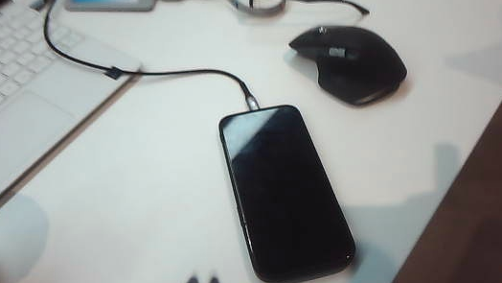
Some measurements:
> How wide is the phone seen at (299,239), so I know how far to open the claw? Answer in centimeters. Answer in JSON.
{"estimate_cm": 8.2}
